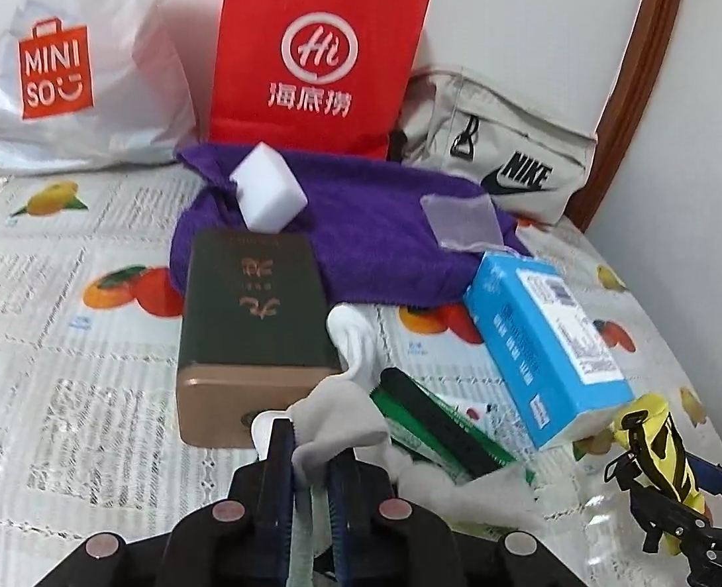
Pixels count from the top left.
[INFO] farther from lens, the point at (498, 9) or the point at (375, 47): point at (498, 9)
[INFO] farther from lens, the point at (615, 443) or the point at (558, 432): point at (615, 443)
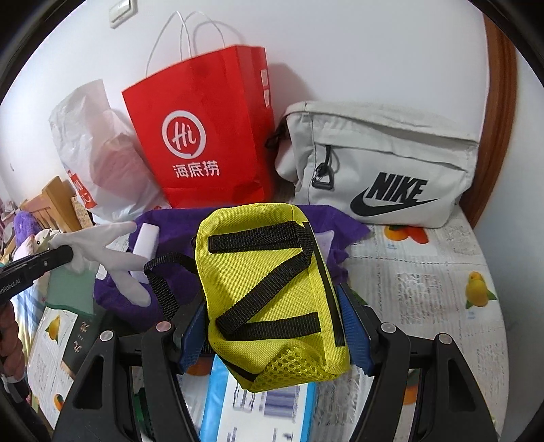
[INFO] farther from lens, the point at (123, 309) or the point at (264, 201): point at (264, 201)
[INFO] farther from lens, the point at (213, 171) or the point at (419, 195): point at (213, 171)
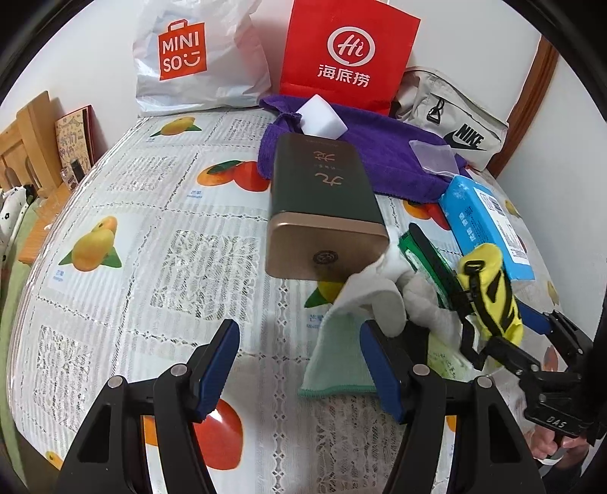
[INFO] farther from lens, the point at (389, 135) or the point at (408, 365): point at (389, 135)
[INFO] farther from lens, the point at (238, 335) or the point at (191, 116): point at (191, 116)
